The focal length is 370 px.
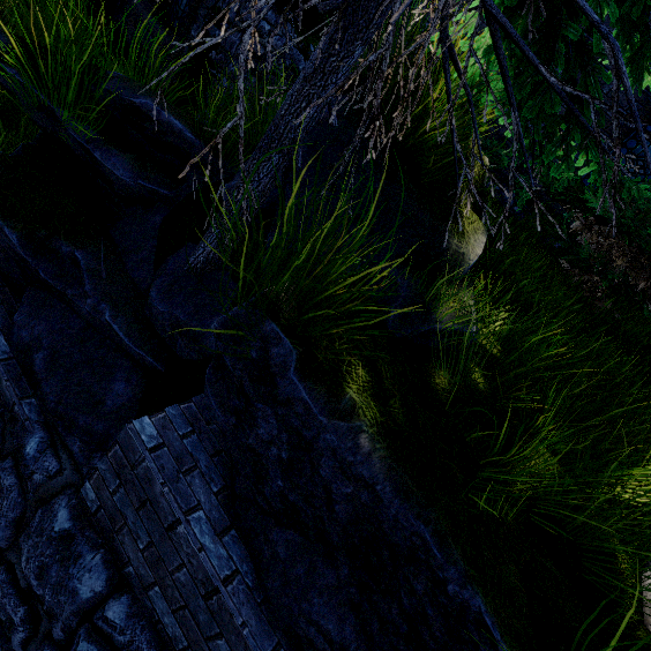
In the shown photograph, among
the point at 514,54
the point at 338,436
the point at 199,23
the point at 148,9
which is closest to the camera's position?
the point at 338,436

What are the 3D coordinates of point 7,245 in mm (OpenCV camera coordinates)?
(-2542, -640, 2993)

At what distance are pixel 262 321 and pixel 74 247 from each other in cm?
226

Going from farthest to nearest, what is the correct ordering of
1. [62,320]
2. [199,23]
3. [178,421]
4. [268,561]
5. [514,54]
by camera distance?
[199,23] > [62,320] > [514,54] > [178,421] > [268,561]

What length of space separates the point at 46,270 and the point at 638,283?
603 cm

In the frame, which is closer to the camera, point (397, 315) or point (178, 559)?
point (178, 559)

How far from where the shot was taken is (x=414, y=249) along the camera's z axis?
2.76 m

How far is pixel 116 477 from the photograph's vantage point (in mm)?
2162

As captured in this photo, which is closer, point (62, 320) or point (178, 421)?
point (178, 421)

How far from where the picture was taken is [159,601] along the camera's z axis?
83.6 inches

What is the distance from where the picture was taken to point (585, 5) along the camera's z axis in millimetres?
1296

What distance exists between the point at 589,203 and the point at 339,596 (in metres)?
4.20

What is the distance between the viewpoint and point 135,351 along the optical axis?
2829mm

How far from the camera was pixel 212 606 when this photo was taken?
1.83m

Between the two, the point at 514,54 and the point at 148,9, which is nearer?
the point at 514,54

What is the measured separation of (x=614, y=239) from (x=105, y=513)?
530 cm

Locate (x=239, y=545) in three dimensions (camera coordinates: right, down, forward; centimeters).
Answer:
(-45, 115, 195)

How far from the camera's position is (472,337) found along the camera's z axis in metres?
2.68

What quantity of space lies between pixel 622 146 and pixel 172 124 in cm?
734

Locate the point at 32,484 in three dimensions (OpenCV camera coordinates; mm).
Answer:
(-2048, 1113, 2628)

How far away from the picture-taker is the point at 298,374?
1.82m

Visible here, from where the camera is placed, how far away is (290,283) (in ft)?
5.92

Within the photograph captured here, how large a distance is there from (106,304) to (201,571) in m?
2.06
